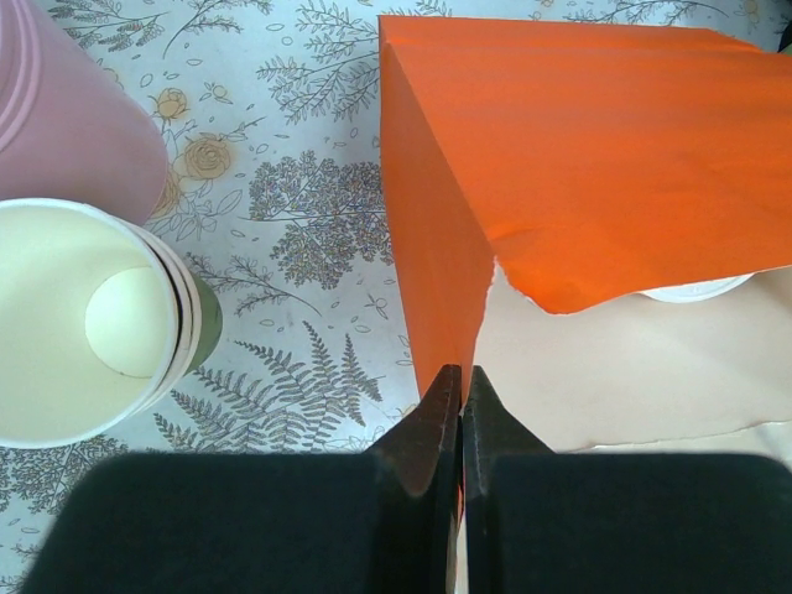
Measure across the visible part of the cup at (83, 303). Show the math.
Actual span ≈ 8.4 cm
Endpoints: (83, 204), (83, 438)
Span in the image = 438 - 204 = 234 px
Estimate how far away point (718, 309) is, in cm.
33.8
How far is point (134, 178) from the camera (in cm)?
29.0
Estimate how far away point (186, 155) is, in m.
0.331
